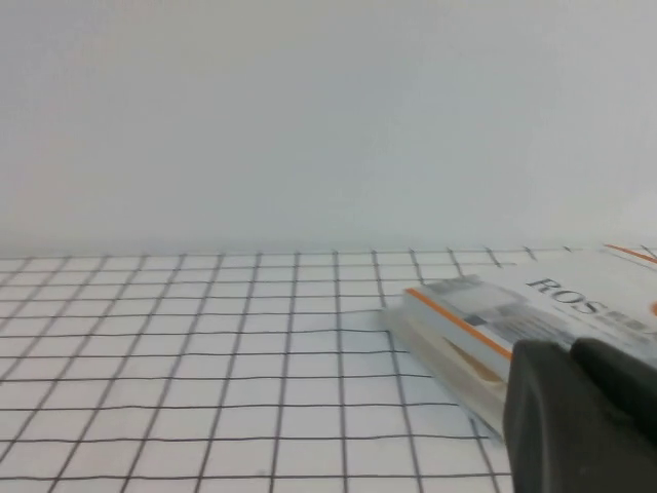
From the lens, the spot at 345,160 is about 71.6cm away.
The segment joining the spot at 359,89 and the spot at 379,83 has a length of 2.2cm.
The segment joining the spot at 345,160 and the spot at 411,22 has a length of 16.2cm.
